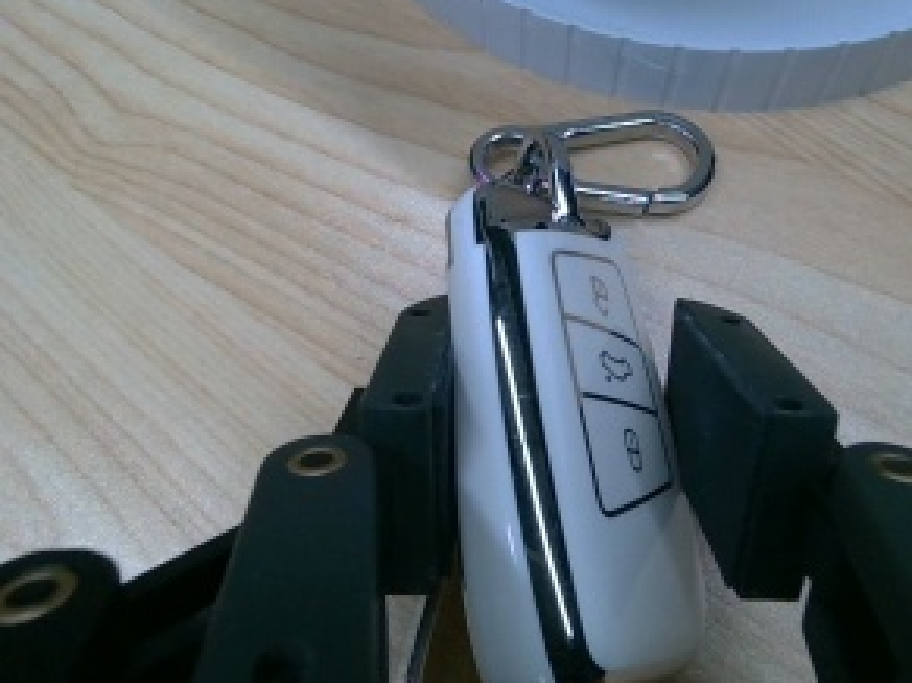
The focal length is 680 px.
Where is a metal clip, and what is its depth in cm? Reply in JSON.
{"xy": [543, 142], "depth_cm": 12.0}
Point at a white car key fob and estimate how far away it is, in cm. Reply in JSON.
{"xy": [575, 521], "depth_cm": 7.6}
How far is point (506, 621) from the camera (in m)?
0.07
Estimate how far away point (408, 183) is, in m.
0.13
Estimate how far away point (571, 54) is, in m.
0.13
